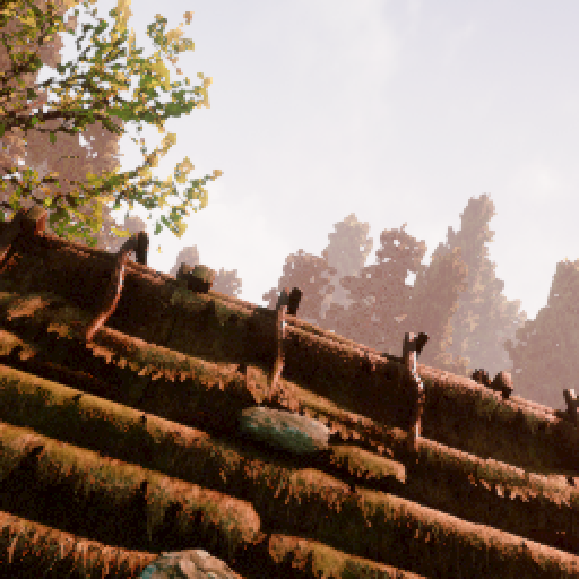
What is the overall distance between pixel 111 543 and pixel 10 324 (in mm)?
2908

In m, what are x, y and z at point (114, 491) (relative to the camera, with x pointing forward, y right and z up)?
(6.08, -1.52, -1.79)

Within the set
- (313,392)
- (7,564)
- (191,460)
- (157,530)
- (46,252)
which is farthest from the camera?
(46,252)

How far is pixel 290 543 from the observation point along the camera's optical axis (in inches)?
244

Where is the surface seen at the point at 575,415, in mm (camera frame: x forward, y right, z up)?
(8966, 3629, -1642)

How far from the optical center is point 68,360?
24.7 feet

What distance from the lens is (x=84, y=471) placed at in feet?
20.2

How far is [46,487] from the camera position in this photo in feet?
19.7

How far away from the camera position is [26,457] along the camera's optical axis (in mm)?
6095

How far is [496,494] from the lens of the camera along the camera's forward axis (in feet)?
25.2

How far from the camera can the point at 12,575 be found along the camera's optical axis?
535cm

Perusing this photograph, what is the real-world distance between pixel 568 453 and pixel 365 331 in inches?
2782

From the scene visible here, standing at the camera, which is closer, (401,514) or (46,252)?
(401,514)

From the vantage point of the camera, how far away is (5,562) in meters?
5.41

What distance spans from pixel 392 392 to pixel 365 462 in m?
1.57

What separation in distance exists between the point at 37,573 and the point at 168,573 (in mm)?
1019

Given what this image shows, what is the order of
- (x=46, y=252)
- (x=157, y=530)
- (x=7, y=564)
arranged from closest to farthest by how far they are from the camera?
1. (x=7, y=564)
2. (x=157, y=530)
3. (x=46, y=252)

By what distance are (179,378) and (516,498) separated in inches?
155

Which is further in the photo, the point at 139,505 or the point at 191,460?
the point at 191,460

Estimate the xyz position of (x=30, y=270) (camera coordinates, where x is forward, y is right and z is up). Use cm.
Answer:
(854, -297, 14)

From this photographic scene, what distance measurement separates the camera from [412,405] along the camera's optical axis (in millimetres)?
8290

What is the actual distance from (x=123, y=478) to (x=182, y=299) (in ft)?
9.45
